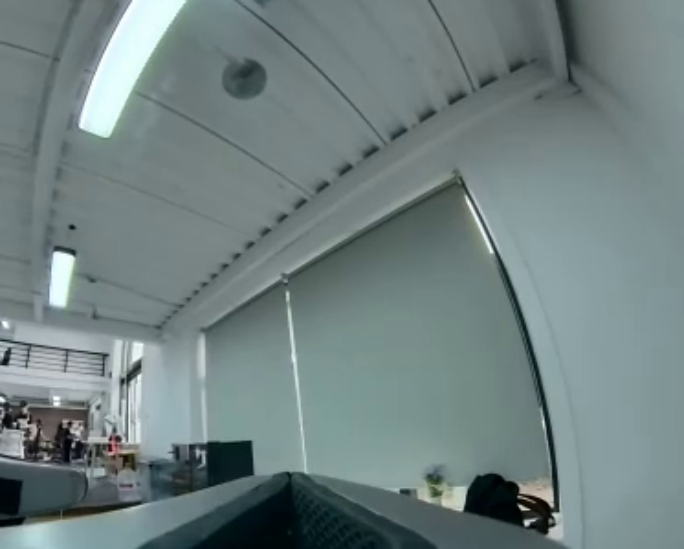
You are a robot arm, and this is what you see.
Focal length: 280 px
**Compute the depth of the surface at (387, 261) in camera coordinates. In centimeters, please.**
213.3

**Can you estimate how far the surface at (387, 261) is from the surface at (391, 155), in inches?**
30.4

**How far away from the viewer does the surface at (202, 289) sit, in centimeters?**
325.2

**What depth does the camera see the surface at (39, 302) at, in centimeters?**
219.8

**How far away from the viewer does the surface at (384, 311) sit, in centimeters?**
201.1

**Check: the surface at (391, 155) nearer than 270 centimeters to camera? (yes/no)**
Yes.

